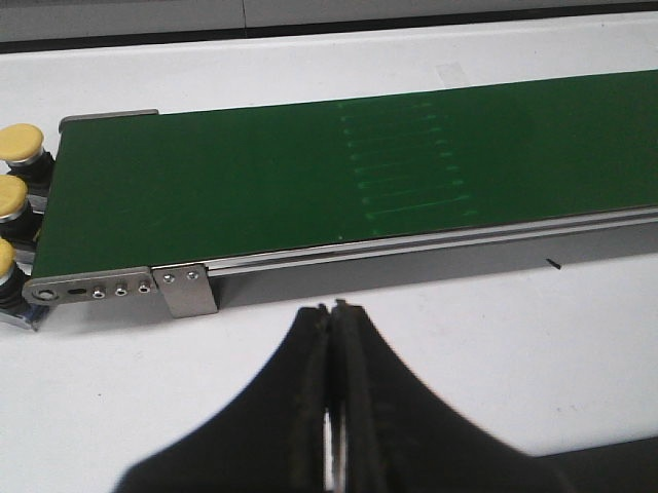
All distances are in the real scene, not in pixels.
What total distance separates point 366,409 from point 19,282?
0.36 meters

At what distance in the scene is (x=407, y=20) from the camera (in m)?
0.63

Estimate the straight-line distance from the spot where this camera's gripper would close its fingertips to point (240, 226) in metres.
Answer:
0.25

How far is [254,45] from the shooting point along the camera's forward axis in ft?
1.97

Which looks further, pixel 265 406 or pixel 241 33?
pixel 241 33

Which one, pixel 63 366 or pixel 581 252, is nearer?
pixel 63 366

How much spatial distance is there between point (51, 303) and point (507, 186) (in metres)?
0.33

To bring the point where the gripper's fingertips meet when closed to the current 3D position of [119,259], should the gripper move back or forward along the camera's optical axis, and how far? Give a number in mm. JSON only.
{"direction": "forward", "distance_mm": 222}

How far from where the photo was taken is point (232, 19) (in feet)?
1.96

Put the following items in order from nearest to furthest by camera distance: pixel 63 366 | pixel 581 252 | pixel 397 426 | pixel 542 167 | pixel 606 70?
pixel 397 426, pixel 63 366, pixel 542 167, pixel 581 252, pixel 606 70

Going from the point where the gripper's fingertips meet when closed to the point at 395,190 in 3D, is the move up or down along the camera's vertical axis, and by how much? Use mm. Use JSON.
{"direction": "up", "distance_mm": 59}

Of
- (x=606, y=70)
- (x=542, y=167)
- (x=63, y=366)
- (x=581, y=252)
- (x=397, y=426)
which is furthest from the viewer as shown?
(x=606, y=70)

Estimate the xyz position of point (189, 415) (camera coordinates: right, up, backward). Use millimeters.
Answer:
(-96, -130, -349)

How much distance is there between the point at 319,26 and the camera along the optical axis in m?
0.62

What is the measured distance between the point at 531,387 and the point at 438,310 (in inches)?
3.29

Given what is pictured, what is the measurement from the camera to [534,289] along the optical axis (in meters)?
0.41

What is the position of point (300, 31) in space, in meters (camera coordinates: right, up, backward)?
(-0.036, 0.236, -0.618)

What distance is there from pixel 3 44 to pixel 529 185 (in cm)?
57.8

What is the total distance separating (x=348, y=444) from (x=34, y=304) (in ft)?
1.18

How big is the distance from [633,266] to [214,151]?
1.182 feet

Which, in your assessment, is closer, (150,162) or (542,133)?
(150,162)

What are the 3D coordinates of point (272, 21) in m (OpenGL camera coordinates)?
(-0.068, 0.244, -0.608)

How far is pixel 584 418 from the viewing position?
0.35 meters

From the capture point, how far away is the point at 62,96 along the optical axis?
536mm

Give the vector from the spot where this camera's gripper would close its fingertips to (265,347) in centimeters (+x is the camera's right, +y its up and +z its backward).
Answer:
(-4.8, -5.8, -26.3)

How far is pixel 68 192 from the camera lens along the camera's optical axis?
37.3cm

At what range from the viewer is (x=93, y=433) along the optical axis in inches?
13.42
